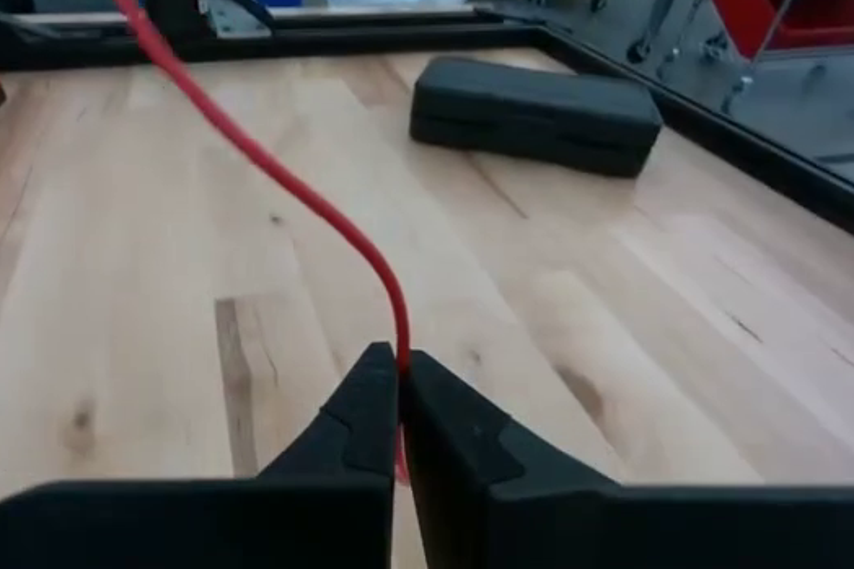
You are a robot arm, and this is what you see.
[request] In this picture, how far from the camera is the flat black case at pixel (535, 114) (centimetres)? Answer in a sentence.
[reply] Along the camera's viewing axis, the flat black case at pixel (535, 114) is 33.9 cm out.
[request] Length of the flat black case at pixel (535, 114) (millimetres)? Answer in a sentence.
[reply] From one end to the other, the flat black case at pixel (535, 114) is roughly 154 mm.
